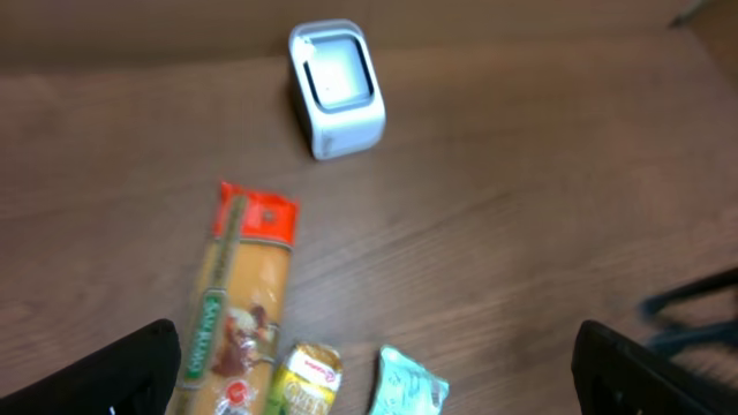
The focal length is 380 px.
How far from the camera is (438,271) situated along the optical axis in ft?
1.434

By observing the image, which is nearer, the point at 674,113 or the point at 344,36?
the point at 344,36

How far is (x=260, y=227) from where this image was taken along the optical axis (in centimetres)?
36.7

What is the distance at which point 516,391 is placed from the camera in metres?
0.405

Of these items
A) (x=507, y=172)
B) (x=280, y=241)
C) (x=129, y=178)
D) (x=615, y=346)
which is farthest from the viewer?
(x=507, y=172)

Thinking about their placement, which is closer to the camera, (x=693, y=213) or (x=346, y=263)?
(x=346, y=263)

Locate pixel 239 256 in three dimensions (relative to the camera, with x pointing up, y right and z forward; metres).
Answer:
(-0.045, -0.123, 0.348)

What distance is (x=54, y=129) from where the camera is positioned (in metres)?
0.392

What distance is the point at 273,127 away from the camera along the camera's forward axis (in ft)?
1.496

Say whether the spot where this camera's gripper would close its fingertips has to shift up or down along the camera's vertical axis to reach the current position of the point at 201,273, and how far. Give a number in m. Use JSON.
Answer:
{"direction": "down", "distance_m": 0.027}

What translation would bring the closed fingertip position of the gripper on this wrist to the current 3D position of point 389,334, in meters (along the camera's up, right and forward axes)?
(-0.100, 0.020, 0.300)

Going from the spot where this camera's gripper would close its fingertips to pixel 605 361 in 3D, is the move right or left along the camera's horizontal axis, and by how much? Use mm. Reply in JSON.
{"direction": "right", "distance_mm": 48}

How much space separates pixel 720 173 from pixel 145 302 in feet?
2.827

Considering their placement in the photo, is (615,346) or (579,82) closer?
(615,346)

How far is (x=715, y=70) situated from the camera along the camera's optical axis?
744mm

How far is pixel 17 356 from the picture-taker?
0.315 meters

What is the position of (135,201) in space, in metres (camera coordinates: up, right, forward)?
(0.008, -0.244, 0.385)

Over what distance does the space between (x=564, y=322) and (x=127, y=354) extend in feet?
1.586

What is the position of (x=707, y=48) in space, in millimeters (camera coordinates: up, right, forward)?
(327, 689, 761)

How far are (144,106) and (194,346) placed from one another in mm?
285

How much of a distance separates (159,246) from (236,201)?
8.8 cm

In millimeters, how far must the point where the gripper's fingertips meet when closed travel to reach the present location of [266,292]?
263

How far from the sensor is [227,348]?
0.986 ft

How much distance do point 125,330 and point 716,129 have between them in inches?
37.31

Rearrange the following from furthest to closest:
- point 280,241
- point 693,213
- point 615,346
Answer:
point 693,213 > point 280,241 > point 615,346

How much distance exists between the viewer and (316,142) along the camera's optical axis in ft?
1.363

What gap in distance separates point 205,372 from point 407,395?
180 millimetres
